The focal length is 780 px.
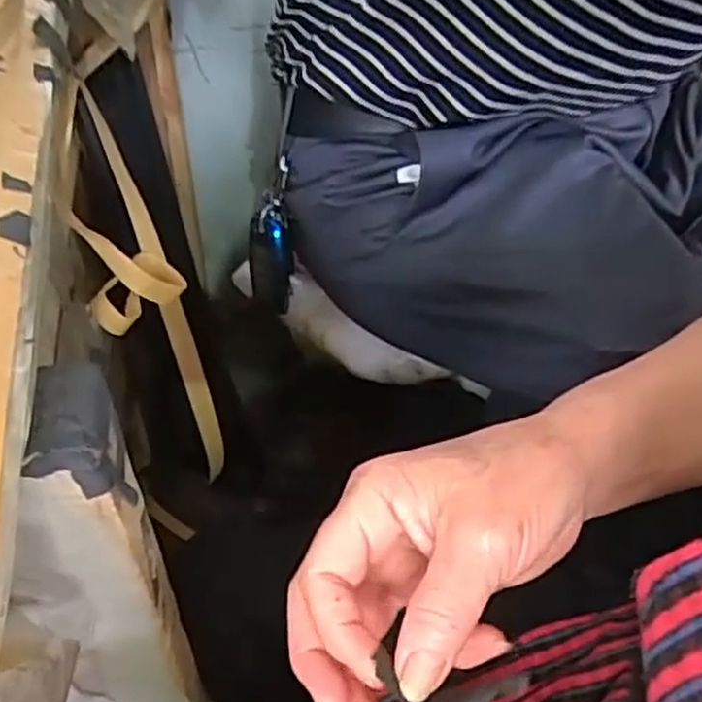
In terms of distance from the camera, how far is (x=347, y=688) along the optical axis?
25.1cm

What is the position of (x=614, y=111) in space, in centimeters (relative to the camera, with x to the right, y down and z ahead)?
(18.4, -16.4, 57.8)

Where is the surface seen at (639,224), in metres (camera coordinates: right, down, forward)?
(0.178, -0.075, 0.504)

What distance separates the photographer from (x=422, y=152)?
52.6 centimetres

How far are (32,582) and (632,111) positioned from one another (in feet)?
1.66

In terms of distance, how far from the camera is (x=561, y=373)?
1.633ft

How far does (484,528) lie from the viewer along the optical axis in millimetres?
241

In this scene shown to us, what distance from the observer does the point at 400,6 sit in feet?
1.64

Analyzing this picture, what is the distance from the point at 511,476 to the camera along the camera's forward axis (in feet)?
0.83

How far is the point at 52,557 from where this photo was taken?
11.17 inches

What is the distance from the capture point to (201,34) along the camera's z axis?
83.8cm

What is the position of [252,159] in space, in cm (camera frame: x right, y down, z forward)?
(-12.0, -22.5, 97.1)

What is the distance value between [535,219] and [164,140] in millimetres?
448

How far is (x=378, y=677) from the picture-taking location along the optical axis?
0.23 metres

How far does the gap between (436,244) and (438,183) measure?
0.04 m

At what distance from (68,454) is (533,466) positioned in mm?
150
